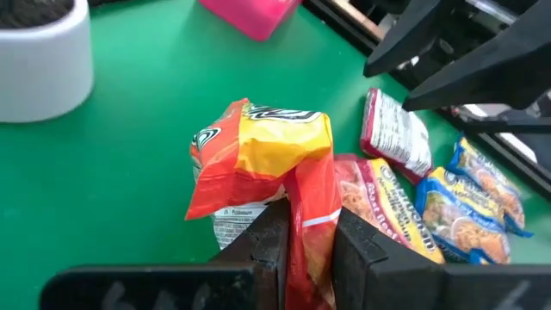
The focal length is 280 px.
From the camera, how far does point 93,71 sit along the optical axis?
0.777 feet

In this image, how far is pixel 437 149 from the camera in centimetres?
45.0

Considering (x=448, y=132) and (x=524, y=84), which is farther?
(x=448, y=132)

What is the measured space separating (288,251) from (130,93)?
234mm

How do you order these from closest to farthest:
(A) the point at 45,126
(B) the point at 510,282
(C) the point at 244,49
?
(B) the point at 510,282
(A) the point at 45,126
(C) the point at 244,49

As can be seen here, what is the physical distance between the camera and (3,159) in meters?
0.18

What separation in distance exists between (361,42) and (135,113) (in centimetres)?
43.1

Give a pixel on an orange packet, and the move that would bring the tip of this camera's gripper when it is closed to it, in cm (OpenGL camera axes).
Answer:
(257, 159), offset (-1.6, 1.8, 2.8)

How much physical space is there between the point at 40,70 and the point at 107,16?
15.3 centimetres

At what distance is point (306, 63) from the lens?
1.364 feet

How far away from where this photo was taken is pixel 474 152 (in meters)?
0.45

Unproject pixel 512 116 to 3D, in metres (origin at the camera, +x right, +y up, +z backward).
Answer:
(0.419, 0.073, -0.492)

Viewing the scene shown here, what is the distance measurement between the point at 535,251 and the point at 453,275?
1.754 feet

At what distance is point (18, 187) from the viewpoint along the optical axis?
0.574 feet

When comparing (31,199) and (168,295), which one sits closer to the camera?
(168,295)

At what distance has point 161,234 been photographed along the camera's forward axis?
197 millimetres

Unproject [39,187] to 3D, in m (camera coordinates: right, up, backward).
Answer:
(-0.156, -0.019, -0.180)

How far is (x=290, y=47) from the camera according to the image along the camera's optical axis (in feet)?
1.37
